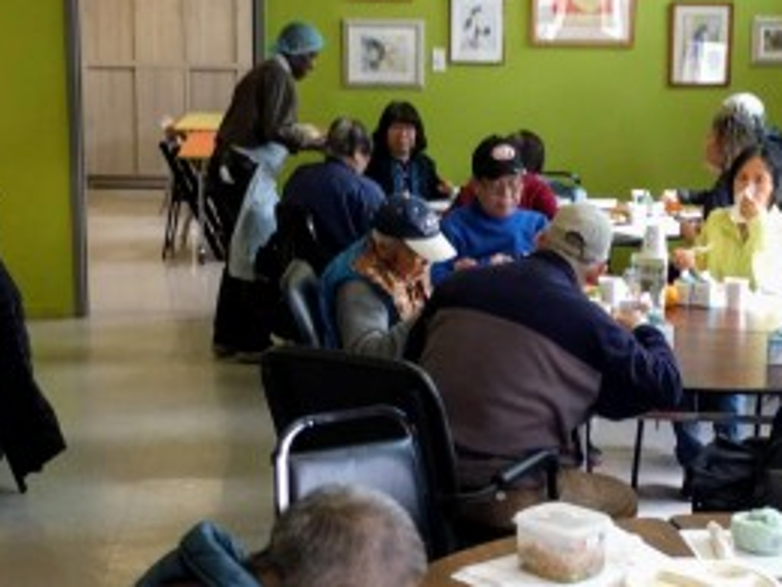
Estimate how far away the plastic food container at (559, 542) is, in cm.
252.9
